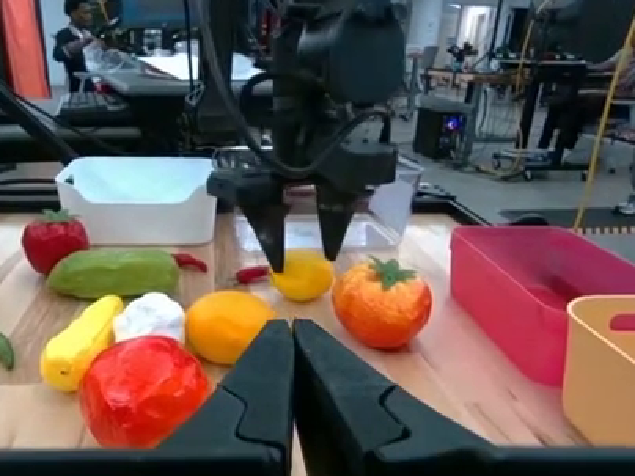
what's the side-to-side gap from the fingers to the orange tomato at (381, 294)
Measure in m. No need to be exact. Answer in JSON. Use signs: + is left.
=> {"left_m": -0.10}
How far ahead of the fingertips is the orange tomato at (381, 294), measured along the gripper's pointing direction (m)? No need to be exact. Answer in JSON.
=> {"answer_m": 0.27}
